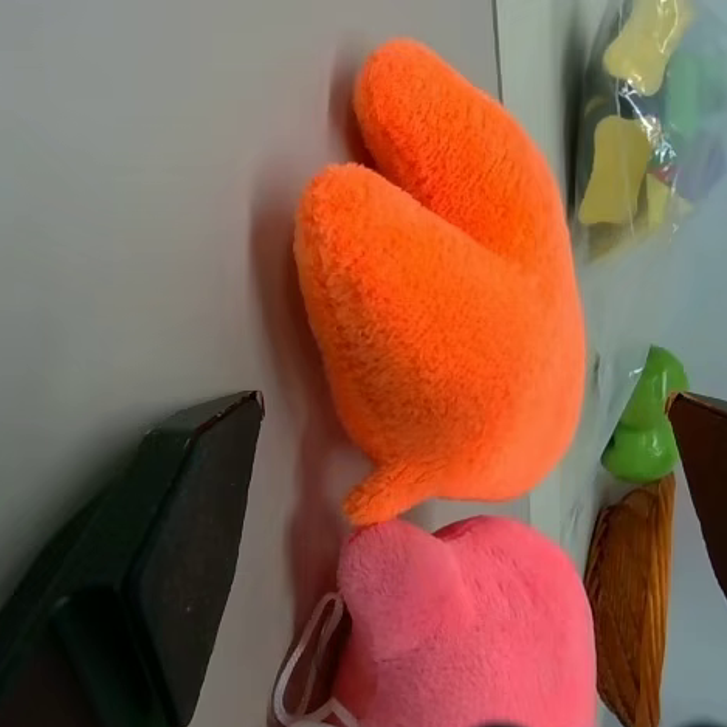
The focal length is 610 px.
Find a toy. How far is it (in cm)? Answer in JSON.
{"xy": [436, 270], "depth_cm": 10.9}
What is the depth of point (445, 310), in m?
0.11
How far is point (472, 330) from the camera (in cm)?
11.3
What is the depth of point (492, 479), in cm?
13.0
